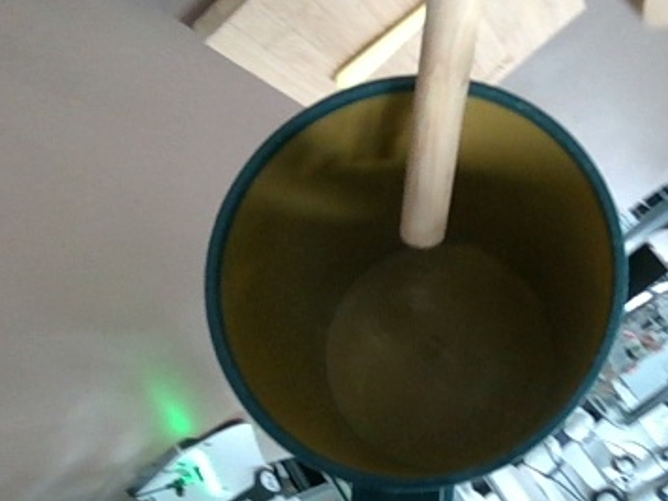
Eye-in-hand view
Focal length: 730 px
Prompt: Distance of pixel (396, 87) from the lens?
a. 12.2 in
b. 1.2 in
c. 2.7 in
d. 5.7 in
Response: d.

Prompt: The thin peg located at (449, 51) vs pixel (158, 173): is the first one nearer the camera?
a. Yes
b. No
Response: a.

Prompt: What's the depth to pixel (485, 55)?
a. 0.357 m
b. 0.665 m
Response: b.

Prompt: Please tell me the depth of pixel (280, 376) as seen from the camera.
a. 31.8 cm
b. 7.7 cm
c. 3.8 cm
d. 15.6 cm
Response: d.

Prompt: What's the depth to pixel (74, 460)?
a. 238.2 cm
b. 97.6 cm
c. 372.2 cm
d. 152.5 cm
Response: b.

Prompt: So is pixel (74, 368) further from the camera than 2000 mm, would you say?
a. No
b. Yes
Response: a.

